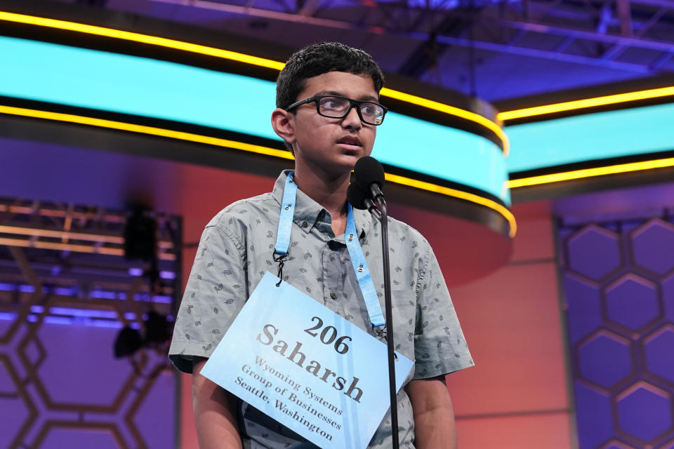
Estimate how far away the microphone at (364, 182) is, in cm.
281.6
